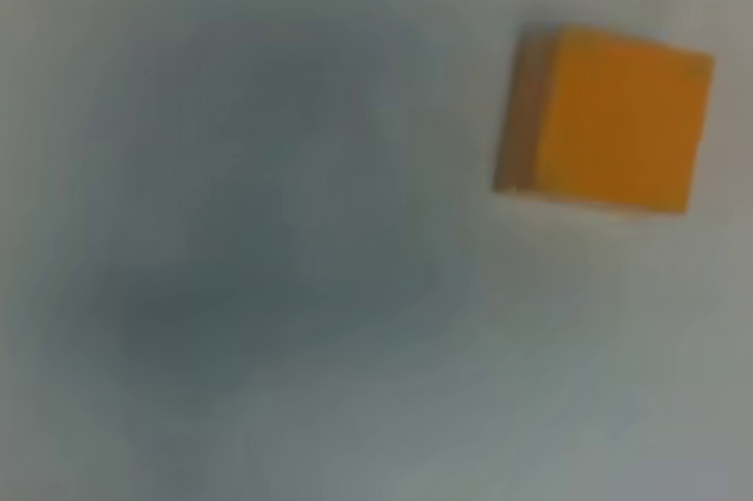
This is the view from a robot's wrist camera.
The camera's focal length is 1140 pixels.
In the real world, how wide is the orange cube located at (606, 116)?
~5.4cm.
